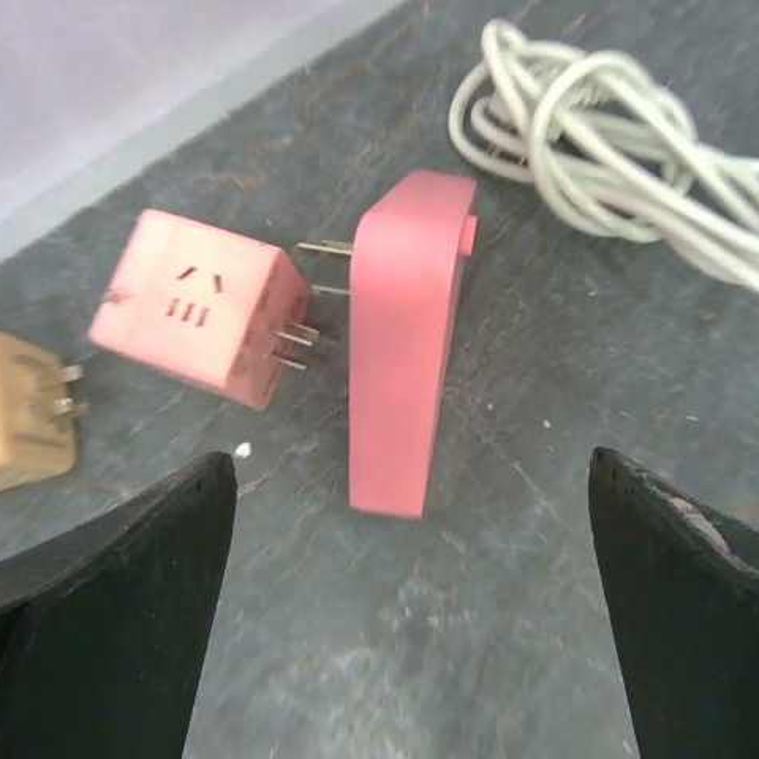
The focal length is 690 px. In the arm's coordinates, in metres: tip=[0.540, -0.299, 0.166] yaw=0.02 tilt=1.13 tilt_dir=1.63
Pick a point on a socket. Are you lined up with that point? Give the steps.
Socket: at (402, 364)
Going straight down, the gripper lands at: (443, 509)
Gap right in the image ≈ -0.008 m
Gap up in the image ≈ 0.041 m
Image right, in the arm's axes = (cos(yaw), sin(yaw)) = (cos(0.02), sin(0.02)) = (1.000, 0.020)
Image up, in the arm's axes = (-sin(yaw), cos(yaw)) = (-0.020, 1.000)
Move = gap right × image right + gap up × image up = -0.008 × (1.000, 0.020) + 0.041 × (-0.020, 1.000) = (-0.009, 0.041) m
Target = tip + move = (0.540, -0.299) + (-0.009, 0.041) = (0.531, -0.258) m
Length of the move = √((-0.009)² + 0.041²) = 0.042 m
Lined up (within 0.02 m)? 0.042 ≥ 0.02, so no
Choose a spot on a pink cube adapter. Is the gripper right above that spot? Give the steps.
Pink cube adapter: at (195, 324)
Going straight down, the gripper lands at: (443, 509)
Gap right in the image ≈ -0.091 m
Gap up in the image ≈ 0.066 m
Image right, in the arm's axes = (cos(yaw), sin(yaw)) = (cos(0.02), sin(0.02)) = (1.000, 0.020)
Image up, in the arm's axes = (-sin(yaw), cos(yaw)) = (-0.020, 1.000)
Move = gap right × image right + gap up × image up = -0.091 × (1.000, 0.020) + 0.066 × (-0.020, 1.000) = (-0.092, 0.064) m
Target = tip + move = (0.540, -0.299) + (-0.092, 0.064) = (0.448, -0.235) m
Length of the move = √((-0.092)² + 0.064²) = 0.112 m
Lined up (within 0.02 m)? 0.112 ≥ 0.02, so no
